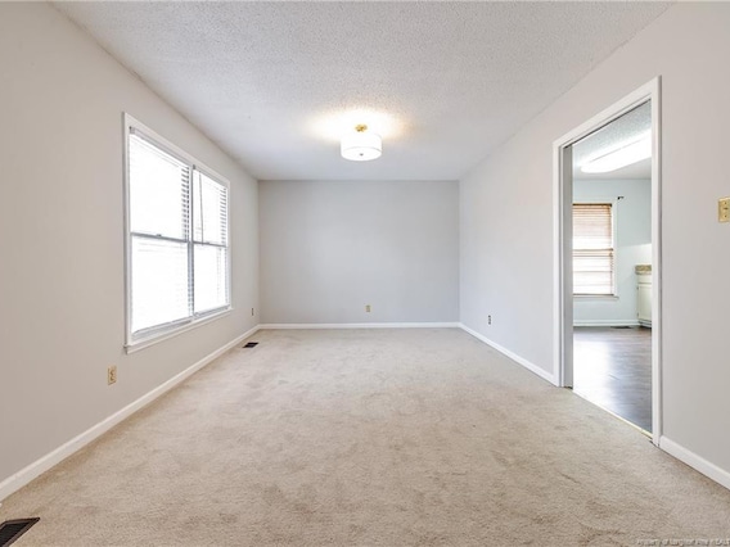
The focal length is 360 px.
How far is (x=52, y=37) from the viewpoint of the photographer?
6.38 ft

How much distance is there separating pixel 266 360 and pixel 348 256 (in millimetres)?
2593

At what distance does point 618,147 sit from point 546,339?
2900mm

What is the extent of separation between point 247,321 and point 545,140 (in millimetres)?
4496

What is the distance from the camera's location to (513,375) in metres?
3.50

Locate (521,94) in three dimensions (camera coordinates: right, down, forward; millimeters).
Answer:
(1294, -1486, 3002)

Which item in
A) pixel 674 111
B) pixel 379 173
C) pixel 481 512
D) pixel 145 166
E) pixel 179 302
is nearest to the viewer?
pixel 481 512

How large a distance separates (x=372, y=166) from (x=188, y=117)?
255cm

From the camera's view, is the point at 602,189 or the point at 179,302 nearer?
the point at 179,302

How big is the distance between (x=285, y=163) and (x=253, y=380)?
307 centimetres

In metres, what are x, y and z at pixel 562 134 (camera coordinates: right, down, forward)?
(1.66, -1.17, 3.04)

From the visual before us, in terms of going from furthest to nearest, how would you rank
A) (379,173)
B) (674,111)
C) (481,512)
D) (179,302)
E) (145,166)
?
(379,173)
(179,302)
(145,166)
(674,111)
(481,512)

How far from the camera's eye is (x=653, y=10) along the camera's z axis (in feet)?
6.59

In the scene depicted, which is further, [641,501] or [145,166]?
[145,166]

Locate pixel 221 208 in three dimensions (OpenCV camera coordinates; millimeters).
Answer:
(-1817, -824, 4579)

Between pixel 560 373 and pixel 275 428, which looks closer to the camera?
pixel 275 428

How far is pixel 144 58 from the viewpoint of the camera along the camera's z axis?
244 cm

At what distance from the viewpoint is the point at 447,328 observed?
612 centimetres

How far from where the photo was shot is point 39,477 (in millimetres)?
1798

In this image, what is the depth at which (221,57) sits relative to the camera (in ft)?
7.93

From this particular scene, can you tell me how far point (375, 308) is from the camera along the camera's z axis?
20.4 feet

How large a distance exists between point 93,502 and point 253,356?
268cm

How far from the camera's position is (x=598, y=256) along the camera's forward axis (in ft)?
20.8
